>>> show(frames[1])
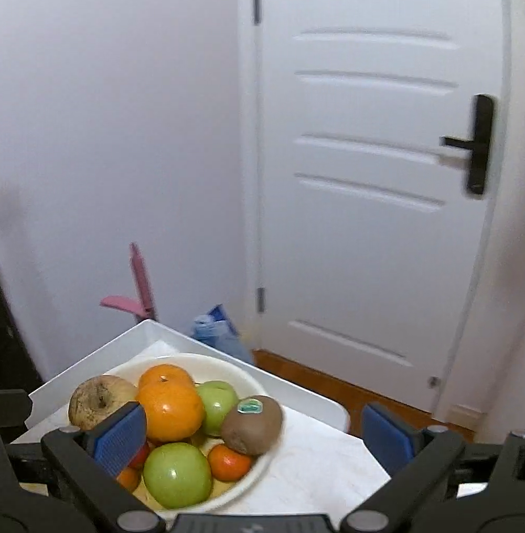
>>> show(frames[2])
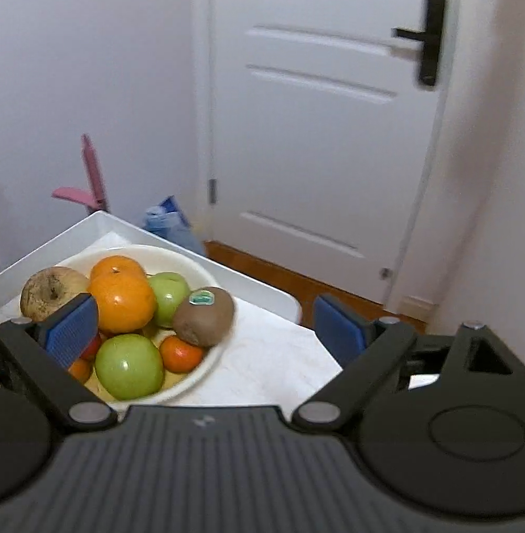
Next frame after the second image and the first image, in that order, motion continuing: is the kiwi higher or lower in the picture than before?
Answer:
lower
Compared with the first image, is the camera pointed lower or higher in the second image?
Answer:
lower
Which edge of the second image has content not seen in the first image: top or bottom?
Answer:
bottom
